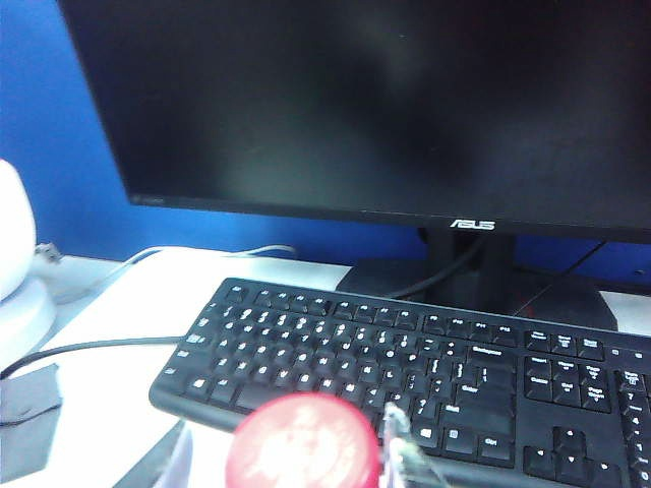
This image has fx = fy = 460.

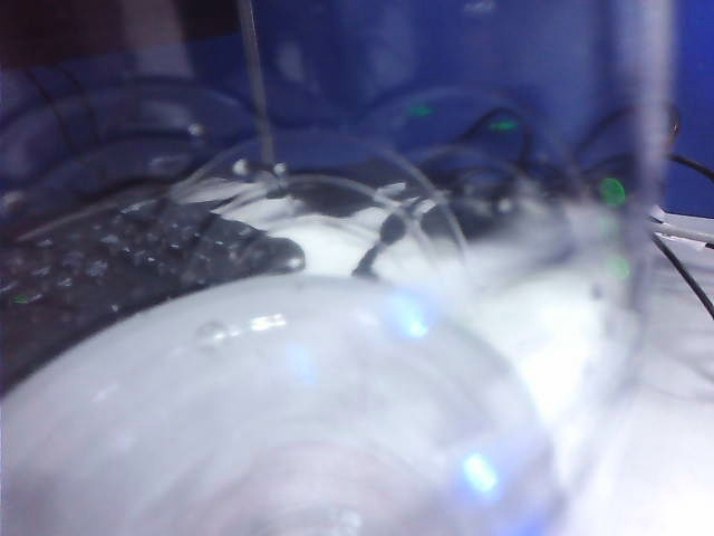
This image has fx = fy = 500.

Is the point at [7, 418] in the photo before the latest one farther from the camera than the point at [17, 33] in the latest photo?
Yes.

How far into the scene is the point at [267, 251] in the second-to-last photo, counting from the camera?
57.7 centimetres.

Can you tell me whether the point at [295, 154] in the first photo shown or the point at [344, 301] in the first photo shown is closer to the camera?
The point at [295, 154] in the first photo shown.

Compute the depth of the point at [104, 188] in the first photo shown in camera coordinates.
58.7 centimetres.

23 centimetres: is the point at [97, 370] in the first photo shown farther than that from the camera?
Yes.

